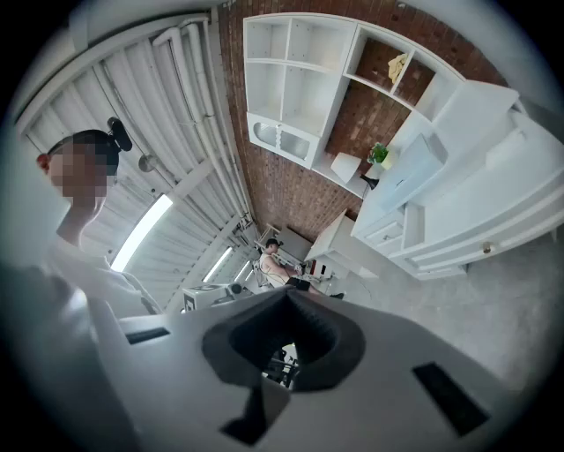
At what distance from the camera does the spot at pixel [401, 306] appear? 795 mm from the camera.
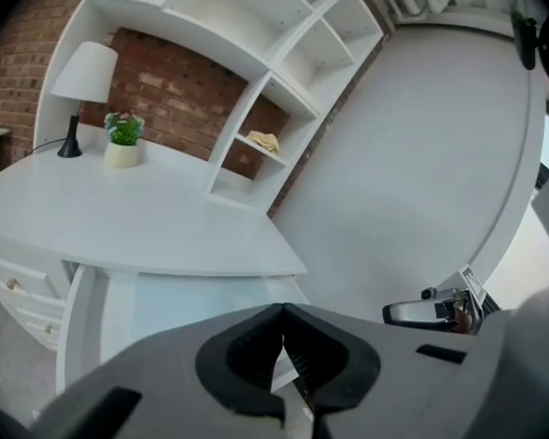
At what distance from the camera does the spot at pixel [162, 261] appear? 242 mm from the camera.
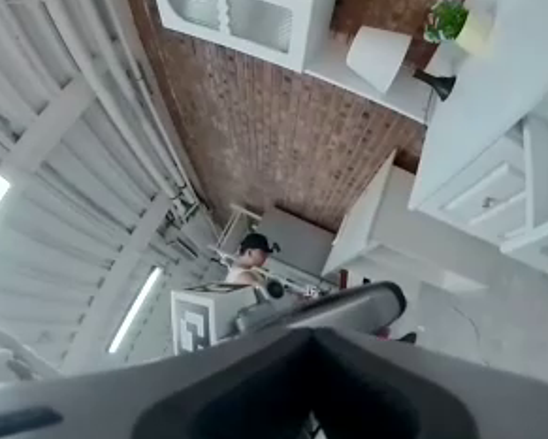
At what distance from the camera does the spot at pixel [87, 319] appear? 3000 mm from the camera.
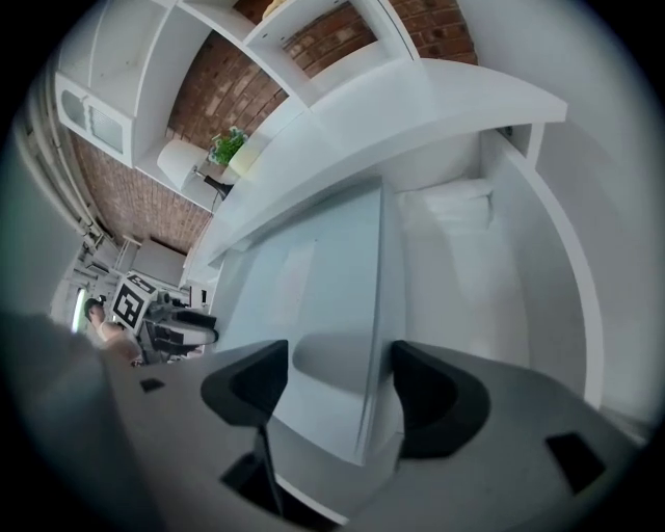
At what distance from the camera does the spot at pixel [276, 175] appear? 158 mm from the camera.
